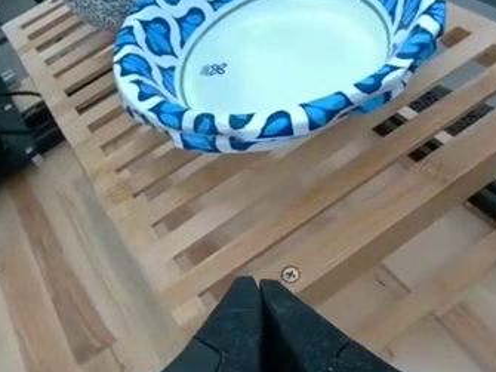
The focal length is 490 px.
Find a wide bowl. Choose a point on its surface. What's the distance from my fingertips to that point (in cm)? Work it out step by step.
Where the fingertips would meet: at (260, 299), depth ≈ 10.9 cm
Wide bowl: at (280, 37), depth ≈ 31.4 cm
Forward = object depth - fingertip depth = 31.4 - 10.9 = 20.5 cm
Right of the fingertips ≈ 3.3 cm
Down from the fingertips ≈ -13.5 cm
Distance = sqrt(forward^2 + right^2 + down^2) = sqrt(20.5^2 + 3.3^2 + (-13.5)^2) = 24.8 cm
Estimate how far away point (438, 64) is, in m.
0.28
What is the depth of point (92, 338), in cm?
43.8
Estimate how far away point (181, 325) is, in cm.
23.2
